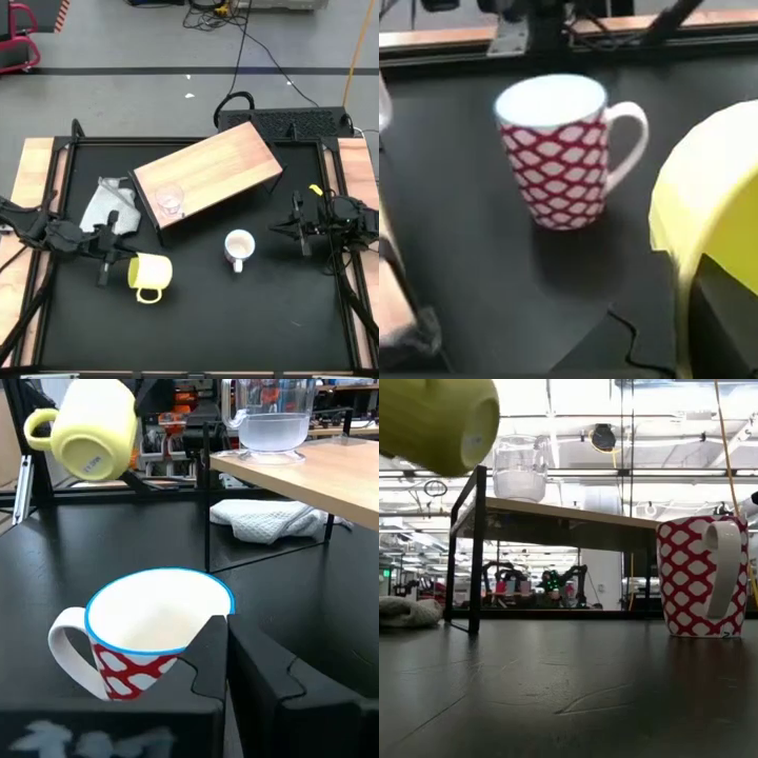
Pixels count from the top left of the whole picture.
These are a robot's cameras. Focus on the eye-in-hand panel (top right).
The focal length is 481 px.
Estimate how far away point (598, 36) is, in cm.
66.9
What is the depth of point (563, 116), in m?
0.336
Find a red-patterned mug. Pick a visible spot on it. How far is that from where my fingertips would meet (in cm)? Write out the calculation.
Where the fingertips would meet: at (678, 277), depth: about 11.0 cm
Red-patterned mug: at (560, 148), depth: about 33.6 cm
Ahead = object depth - fingertip depth = 33.6 - 11.0 = 22.6 cm
Right of the fingertips: about -6.2 cm
Down from the fingertips: about -5.1 cm
Straight-line distance = sqrt(ahead^2 + right^2 + down^2) = sqrt(22.6^2 + (-6.2)^2 + (-5.1)^2) = 24.0 cm
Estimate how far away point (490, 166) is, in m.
0.467
